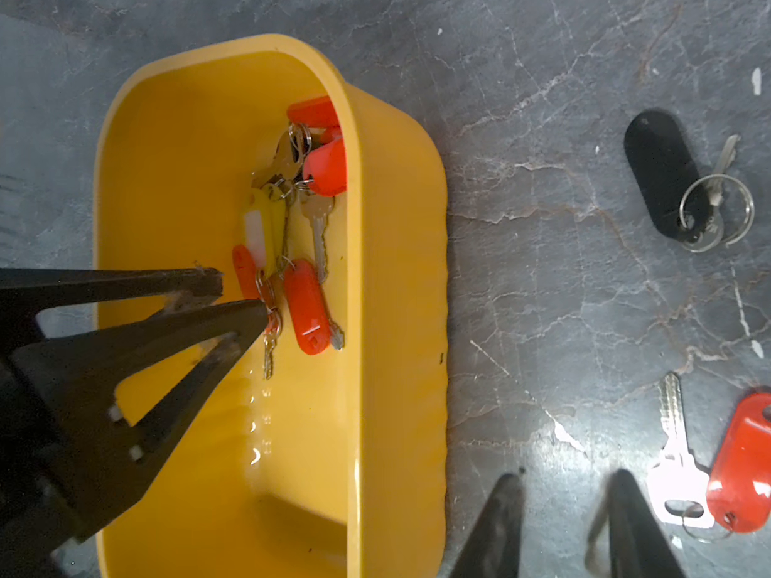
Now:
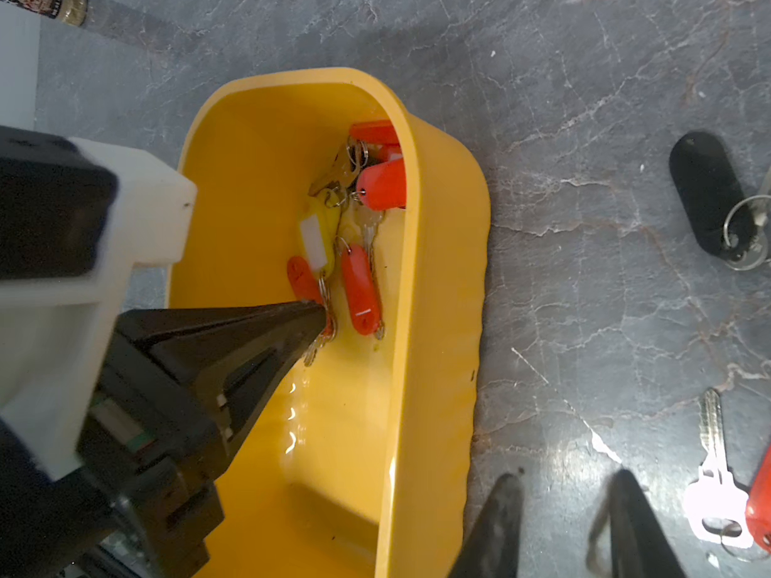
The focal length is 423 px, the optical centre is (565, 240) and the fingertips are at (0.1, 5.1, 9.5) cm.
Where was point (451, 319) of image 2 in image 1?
[410, 303]
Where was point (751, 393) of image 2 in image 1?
[710, 375]
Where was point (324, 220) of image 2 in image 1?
[269, 215]
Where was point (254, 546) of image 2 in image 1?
[220, 566]
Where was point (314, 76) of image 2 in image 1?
[242, 47]
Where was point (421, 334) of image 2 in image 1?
[374, 325]
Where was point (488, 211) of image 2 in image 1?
[445, 196]
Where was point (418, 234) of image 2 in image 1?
[362, 214]
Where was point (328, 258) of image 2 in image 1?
[276, 253]
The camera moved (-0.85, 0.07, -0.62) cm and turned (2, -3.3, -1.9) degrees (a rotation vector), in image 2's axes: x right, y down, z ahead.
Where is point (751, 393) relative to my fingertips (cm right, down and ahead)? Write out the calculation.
In image 1: (710, 375)
Lens distortion: small
Without the rotation = (710, 375) rotated by (-2, 3.3, 1.9) degrees = (735, 400)
Parallax in x = 735 - 751 = -16 px
Pixels from centre = 735 - 565 = 170 px
Depth = (focal length * move right - pixels from centre * move ahead) / parallax = (423 * (-0.85) - 170 * (-0.62)) / (-16) = (-359.55 - (-105.4)) / (-16) = -254.15 / (-16) = 15.9 cm
Right of the camera: about 7.0 cm
Down from the camera: about 5.4 cm
From the fingertips = (right, down, depth) - fingertips = (7.0, 5.4, 15.9) - (0.1, 5.1, 9.5) = (6.9, 0.3, 6.4) cm
Is that point where the fingertips would close? no
